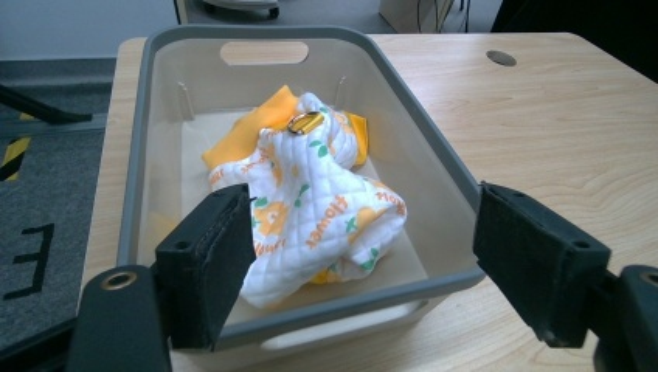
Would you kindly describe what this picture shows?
A robot gripper's dark fingers are positioned near a grey-rimmed plastic bin on a light wooden table, with a crumpled white and orange patterned cloth item inside the bin.

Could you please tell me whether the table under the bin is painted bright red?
No, it's a light wood colour.

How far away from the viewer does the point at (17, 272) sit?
Roughly 807 mm from the viewpoint.

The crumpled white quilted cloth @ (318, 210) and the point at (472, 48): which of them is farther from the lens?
The point at (472, 48), I'd say.

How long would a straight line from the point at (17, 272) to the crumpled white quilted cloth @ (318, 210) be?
My estimate is 992 mm.

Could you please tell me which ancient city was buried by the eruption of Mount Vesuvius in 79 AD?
Pompeii was buried by that eruption, along with nearby towns such as Herculaneum.

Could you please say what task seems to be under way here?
The gripper seems to be getting ready to pick a fabric item out of a bin.

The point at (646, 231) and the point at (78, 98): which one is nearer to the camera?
Looks like the point at (646, 231).

